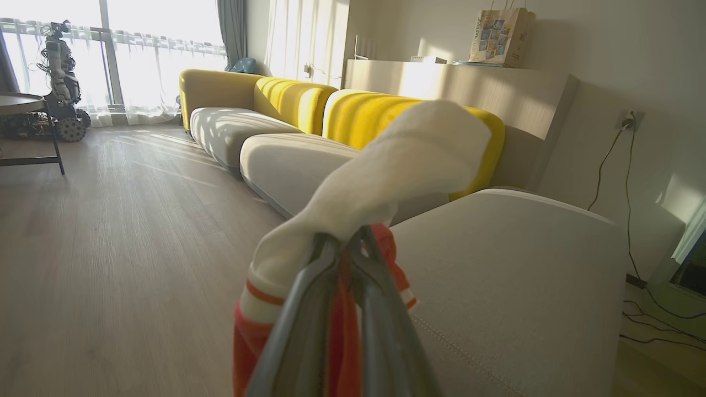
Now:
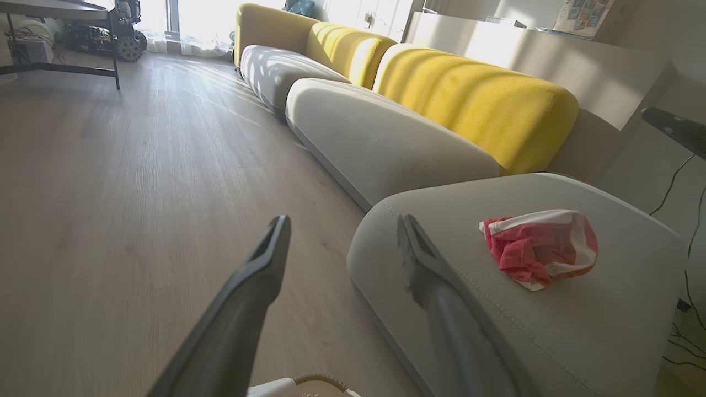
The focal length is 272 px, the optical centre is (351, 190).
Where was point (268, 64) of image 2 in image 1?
[216, 125]
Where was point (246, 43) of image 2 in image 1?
[193, 107]
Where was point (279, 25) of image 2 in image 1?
[224, 84]
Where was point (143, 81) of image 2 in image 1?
[89, 160]
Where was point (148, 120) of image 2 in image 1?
[97, 203]
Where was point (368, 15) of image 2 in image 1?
[307, 66]
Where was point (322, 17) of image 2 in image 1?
[265, 72]
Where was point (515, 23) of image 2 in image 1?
[436, 60]
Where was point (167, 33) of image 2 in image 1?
[111, 106]
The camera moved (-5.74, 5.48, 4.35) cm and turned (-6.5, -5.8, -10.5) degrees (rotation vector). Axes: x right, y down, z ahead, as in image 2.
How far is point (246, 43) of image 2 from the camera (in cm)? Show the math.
Same point in image 1: (193, 107)
Lens distortion: small
Corrected for the turn = (193, 107) rotated by (6.5, 5.8, 10.5) degrees = (242, 52)
Parallax in y = 52 - 43 = 9 px, too small to triangulate
Depth by eye ≈ 240.8 cm
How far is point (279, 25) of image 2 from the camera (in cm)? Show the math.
Same point in image 1: (224, 84)
Lens distortion: small
Corrected for the turn = (224, 84) rotated by (6.5, 5.8, 10.5) degrees = (274, 32)
Parallax in y = 32 - 25 = 7 px, too small to triangulate
Depth by eye ≈ 240.8 cm
